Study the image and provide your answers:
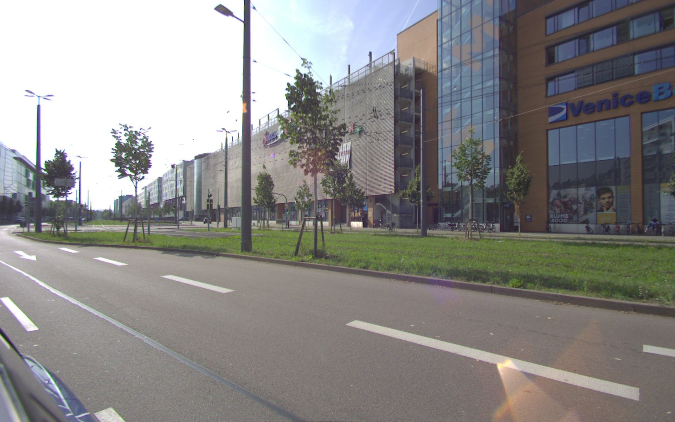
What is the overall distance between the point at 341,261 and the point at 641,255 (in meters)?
11.7

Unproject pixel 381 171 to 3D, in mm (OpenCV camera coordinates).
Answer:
(6804, -5099, 48583)

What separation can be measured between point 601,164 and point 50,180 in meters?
45.5

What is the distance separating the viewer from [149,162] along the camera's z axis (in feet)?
59.3

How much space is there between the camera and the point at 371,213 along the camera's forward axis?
168ft

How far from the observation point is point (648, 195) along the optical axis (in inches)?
1188

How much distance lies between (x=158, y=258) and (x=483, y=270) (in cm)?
1055

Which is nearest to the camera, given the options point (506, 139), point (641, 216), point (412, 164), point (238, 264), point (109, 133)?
point (238, 264)

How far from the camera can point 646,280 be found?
301 inches

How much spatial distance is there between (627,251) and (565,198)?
24.3 m

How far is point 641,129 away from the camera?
99.7 ft

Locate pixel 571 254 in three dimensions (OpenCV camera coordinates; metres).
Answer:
(9.29, 1.70, 13.64)

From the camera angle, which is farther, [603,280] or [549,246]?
[549,246]

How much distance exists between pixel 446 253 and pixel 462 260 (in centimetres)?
182

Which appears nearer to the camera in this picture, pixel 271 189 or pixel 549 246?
pixel 549 246

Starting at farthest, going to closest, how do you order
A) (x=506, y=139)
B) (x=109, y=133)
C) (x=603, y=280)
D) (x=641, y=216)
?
(x=506, y=139) > (x=641, y=216) > (x=109, y=133) > (x=603, y=280)

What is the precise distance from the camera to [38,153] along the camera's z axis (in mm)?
31460

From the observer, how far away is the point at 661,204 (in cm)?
2957

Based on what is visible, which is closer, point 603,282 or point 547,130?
point 603,282

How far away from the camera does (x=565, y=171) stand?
35.2 m

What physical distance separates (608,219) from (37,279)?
40.5 meters

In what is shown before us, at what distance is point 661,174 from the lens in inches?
1166

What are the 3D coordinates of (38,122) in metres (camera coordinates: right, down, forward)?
(-26.44, -7.61, 31.54)
